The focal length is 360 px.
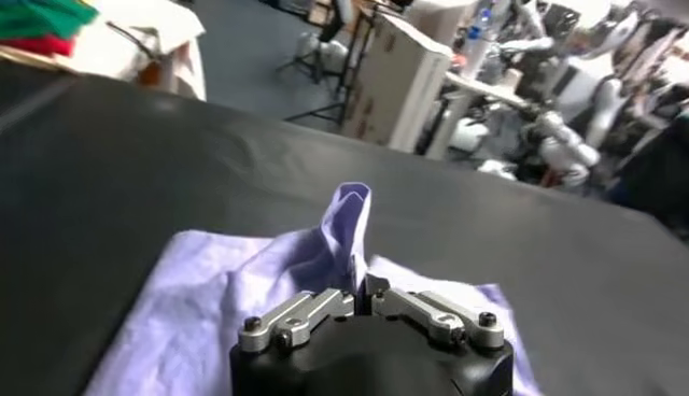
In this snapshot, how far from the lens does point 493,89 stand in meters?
1.425

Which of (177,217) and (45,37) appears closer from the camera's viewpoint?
(177,217)

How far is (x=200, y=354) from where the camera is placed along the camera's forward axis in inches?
9.28

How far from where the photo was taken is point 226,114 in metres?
0.549

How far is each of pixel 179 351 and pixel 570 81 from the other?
2191 mm

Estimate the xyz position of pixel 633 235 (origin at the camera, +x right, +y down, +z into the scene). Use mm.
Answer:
(575, 71, 697)

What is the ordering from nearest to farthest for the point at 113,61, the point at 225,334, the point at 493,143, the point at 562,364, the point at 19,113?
1. the point at 225,334
2. the point at 562,364
3. the point at 19,113
4. the point at 113,61
5. the point at 493,143

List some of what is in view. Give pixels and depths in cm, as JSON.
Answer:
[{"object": "T-shirt", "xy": [206, 313], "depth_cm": 25.9}]

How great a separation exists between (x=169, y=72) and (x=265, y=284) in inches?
37.45

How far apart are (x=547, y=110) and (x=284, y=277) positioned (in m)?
1.784

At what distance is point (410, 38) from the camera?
1347 millimetres

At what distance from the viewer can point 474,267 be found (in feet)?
1.463

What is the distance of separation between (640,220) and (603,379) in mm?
591

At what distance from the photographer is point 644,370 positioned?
39.5 cm

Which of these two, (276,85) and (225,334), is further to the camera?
(276,85)

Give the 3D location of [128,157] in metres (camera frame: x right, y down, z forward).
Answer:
(-0.245, -0.047, 0.398)

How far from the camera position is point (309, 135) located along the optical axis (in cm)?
58.3

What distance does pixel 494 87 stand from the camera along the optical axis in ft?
4.768
